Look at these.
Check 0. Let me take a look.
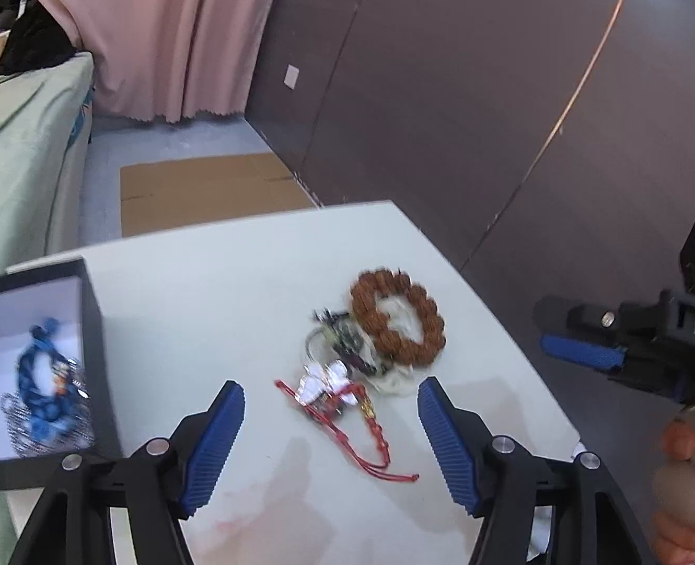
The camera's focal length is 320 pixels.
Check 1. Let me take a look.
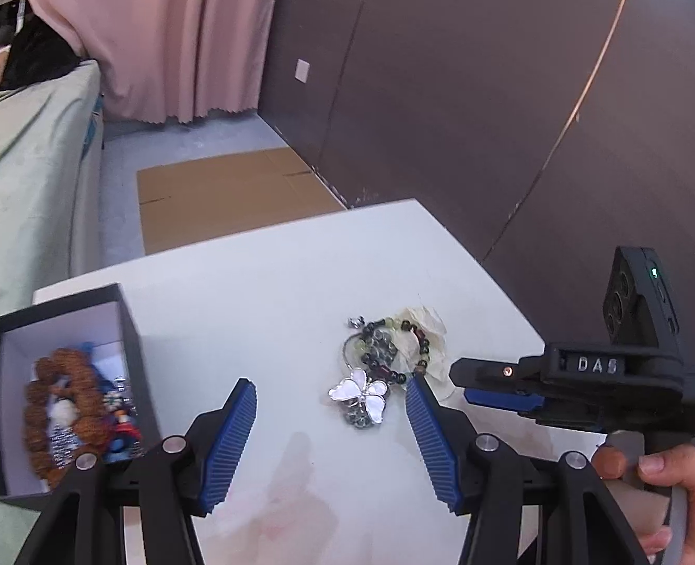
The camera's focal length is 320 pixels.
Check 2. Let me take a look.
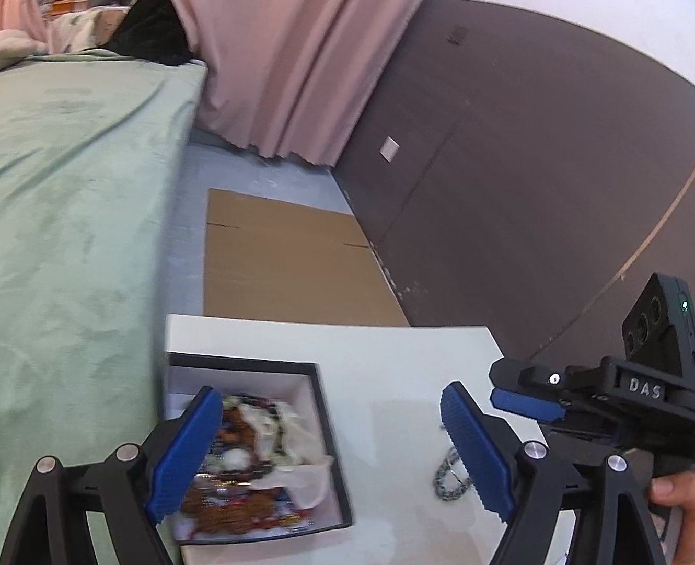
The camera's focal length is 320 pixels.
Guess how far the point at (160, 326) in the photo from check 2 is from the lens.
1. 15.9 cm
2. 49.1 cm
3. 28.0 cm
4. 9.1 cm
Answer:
3
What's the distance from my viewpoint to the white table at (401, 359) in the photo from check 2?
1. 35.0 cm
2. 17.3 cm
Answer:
1
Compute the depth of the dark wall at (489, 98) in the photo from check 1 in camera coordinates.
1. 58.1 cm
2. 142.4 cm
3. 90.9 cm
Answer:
1
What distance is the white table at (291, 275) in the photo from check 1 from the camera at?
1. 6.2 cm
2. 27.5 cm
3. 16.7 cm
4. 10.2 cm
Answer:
2
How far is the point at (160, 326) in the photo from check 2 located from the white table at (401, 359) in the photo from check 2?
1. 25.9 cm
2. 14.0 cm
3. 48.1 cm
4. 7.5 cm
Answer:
1
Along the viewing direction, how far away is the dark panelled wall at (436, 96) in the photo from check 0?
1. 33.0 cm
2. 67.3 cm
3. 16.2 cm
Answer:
2
